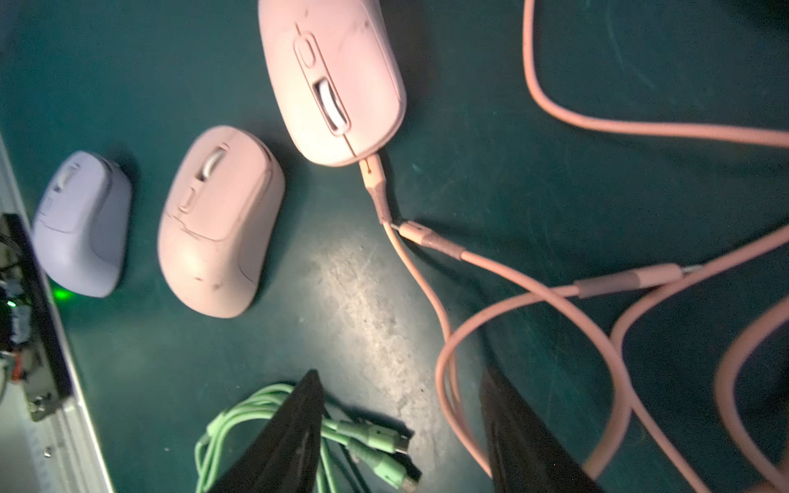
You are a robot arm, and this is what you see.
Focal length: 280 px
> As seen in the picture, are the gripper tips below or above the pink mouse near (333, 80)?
Below.
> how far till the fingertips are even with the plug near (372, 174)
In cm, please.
6.9 cm.
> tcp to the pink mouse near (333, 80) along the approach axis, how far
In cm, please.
5.8 cm.
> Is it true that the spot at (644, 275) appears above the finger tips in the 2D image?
Yes.
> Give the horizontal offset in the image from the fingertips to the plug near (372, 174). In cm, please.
Left by 1.2 cm.
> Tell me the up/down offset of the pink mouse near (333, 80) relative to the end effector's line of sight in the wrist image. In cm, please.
Up by 8.9 cm.
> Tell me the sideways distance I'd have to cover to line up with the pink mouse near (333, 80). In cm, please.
Left by 2.5 cm.
